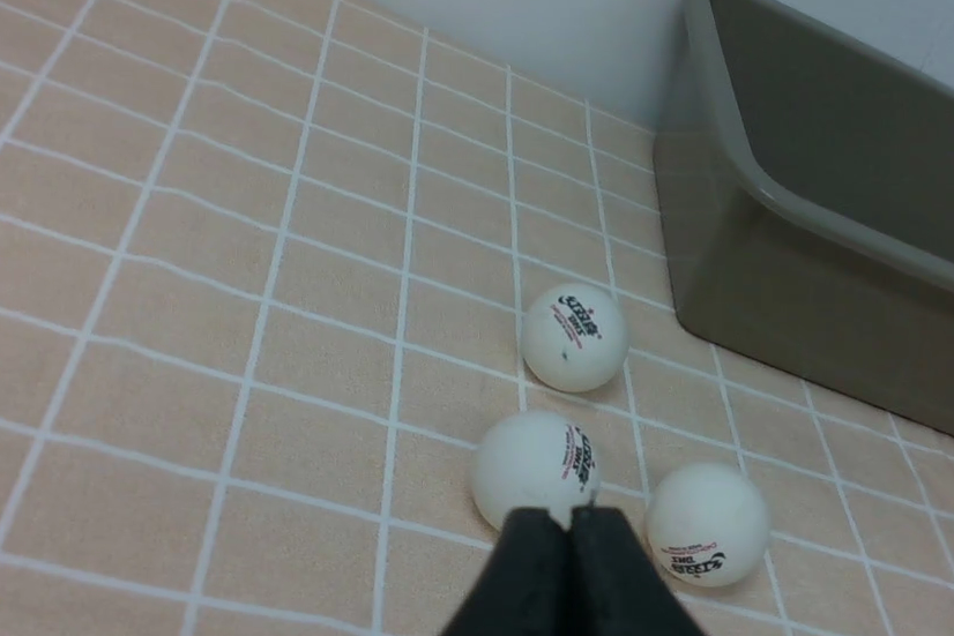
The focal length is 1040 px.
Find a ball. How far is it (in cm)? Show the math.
Pixel: (706, 522)
Edge pixels: (706, 463), (706, 585)
Size in the image = 585 - 463 = 122 px
Actual size ≈ 3.9 cm
Depth = focal length · actual size / size in the image = 1040 · 3.9 / 122 = 33.2 cm
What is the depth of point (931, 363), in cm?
45.3
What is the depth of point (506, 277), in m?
0.43
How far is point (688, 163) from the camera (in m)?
0.49
